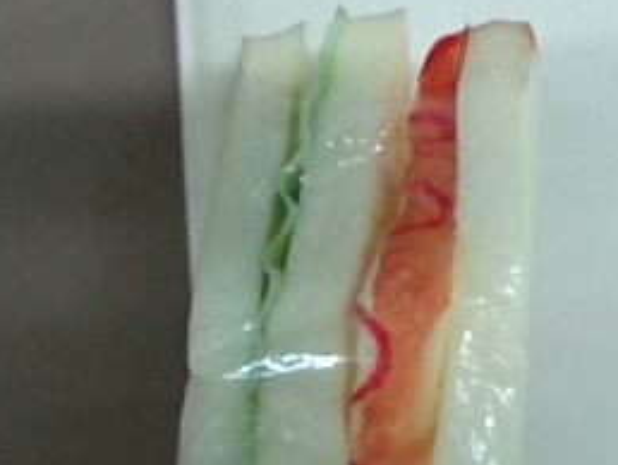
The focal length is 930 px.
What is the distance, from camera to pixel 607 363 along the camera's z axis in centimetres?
23.9

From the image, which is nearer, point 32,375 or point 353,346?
point 353,346

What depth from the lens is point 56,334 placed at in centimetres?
25.1

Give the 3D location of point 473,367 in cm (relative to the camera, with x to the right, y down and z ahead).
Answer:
(2.0, 1.6, 11.2)

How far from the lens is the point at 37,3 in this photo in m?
0.230

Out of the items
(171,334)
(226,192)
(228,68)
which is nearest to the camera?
(226,192)

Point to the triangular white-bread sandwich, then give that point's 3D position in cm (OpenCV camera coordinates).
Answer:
(358, 367), at (0.6, 1.6, 11.3)

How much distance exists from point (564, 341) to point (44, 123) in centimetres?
14.1

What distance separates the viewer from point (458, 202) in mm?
123

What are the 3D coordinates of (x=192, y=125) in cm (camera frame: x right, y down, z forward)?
(-2.7, -2.6, 23.2)

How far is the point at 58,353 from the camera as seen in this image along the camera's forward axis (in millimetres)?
252

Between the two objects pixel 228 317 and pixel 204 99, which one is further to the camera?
pixel 204 99

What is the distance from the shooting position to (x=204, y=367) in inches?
4.83

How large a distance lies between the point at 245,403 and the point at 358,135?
4.1 cm

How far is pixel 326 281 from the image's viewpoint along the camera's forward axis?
0.396 feet

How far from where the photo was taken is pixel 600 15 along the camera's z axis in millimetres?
217

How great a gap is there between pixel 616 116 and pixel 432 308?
0.424 feet

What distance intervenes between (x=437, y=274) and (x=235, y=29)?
0.125 m
